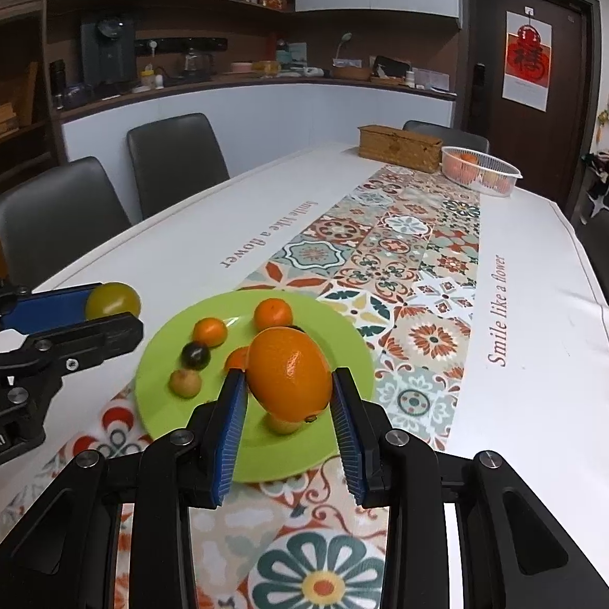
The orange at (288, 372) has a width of 2.9 cm.
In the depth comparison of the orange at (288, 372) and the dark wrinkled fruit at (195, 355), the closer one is the orange.
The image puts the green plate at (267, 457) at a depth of 21.7 cm.
